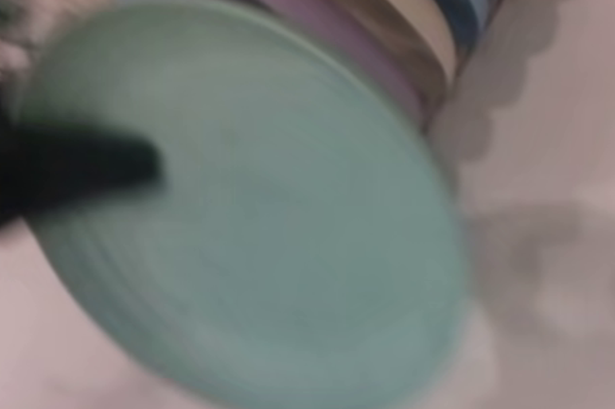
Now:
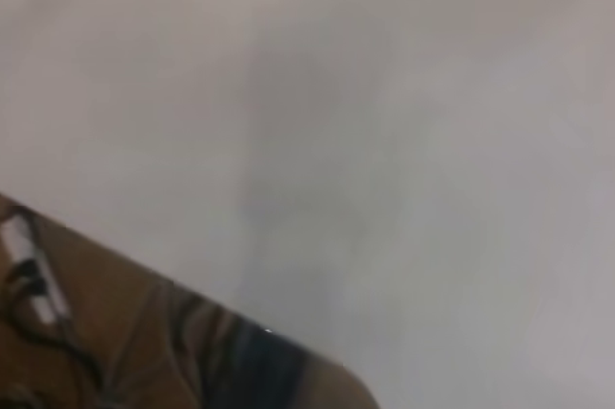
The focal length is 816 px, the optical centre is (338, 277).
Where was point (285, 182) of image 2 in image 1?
out of view
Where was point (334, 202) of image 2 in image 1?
out of view
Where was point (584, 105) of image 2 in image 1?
out of view
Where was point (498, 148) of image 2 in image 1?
out of view
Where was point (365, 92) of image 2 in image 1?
out of view
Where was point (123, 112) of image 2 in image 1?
out of view
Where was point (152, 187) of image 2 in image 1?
out of view
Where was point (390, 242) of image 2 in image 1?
out of view
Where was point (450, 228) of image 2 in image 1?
out of view
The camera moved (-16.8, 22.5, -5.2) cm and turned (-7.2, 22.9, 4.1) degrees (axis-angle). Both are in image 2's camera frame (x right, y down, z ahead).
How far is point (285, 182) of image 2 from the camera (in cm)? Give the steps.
Match in image 1: out of view, so can't triangulate
Estimated depth ≈ 50.9 cm
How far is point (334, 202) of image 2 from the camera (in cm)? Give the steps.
Match in image 1: out of view, so can't triangulate
Estimated depth ≈ 49.6 cm
